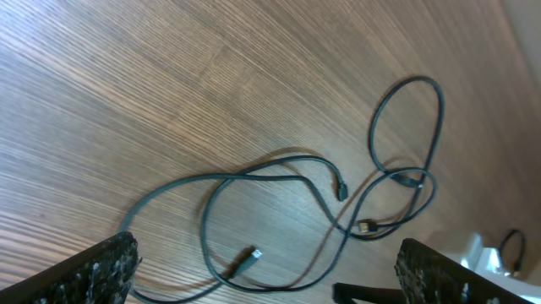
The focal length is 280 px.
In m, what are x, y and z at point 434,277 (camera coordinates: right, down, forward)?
(0.045, 0.035, 0.075)

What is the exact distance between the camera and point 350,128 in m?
0.335

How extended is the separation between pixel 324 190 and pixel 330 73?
14.3 cm

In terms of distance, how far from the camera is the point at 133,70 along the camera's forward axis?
22.9 cm

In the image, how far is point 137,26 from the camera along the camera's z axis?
0.725 ft

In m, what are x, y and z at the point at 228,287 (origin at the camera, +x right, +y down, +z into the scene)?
(-0.052, 0.165, 0.333)

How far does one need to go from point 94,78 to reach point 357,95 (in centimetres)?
26.7

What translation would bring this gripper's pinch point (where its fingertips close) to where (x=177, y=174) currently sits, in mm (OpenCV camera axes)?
(-91, -12, 174)

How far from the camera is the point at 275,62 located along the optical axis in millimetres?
275

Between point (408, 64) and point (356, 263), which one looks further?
point (356, 263)

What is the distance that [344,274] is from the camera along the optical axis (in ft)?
1.347

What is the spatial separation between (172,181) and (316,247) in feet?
0.698

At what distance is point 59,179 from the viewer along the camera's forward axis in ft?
0.756

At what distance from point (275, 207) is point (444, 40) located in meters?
0.306

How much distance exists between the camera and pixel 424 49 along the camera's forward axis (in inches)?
13.58

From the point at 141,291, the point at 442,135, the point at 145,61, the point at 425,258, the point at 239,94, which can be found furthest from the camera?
the point at 442,135

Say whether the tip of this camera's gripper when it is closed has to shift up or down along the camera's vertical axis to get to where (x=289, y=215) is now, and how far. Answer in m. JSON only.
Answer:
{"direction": "down", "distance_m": 0.044}

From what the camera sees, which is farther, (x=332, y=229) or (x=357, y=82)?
(x=332, y=229)

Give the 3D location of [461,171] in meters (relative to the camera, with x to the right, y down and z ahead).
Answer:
(0.314, 0.032, 0.449)

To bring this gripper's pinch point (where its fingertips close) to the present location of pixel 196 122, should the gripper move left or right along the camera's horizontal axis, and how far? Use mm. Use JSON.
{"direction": "left", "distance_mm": 70}

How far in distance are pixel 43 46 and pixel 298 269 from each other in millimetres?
357

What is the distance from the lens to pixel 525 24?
0.388 meters

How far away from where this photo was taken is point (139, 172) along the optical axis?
10.00 inches

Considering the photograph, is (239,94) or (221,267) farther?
(221,267)

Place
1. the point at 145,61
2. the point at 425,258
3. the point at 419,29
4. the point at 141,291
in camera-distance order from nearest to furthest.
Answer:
the point at 425,258
the point at 145,61
the point at 141,291
the point at 419,29

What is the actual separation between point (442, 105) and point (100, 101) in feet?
1.374

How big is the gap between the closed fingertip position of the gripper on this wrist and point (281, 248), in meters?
0.268
